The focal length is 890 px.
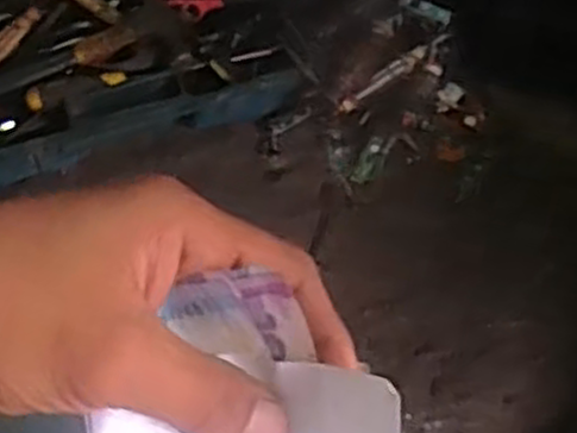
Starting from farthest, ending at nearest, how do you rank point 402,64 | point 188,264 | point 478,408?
point 402,64
point 478,408
point 188,264

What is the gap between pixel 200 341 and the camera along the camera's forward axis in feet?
0.89

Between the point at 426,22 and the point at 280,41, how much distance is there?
0.508ft

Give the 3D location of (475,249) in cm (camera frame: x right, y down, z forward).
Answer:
(18.6, 3.0, 96.6)

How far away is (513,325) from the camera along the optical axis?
914mm

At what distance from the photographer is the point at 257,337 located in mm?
264

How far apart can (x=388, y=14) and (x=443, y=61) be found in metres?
0.08

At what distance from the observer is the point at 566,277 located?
3.032 ft

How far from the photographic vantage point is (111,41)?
94.4cm

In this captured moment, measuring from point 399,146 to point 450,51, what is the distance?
0.386 ft

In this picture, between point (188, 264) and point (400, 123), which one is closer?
point (188, 264)

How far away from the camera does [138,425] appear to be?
0.844 feet

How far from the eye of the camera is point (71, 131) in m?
0.92

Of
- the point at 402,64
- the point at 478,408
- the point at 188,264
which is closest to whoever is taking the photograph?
the point at 188,264

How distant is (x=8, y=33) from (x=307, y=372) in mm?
811

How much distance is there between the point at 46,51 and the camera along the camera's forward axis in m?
0.97

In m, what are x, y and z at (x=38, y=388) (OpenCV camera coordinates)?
(-0.063, 0.044, 0.224)

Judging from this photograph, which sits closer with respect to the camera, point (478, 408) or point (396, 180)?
point (478, 408)

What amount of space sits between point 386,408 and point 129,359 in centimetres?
6.8

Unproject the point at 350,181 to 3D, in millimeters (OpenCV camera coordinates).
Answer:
(63, -39, 976)

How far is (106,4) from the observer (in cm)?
96.1

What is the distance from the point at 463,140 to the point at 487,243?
110 millimetres
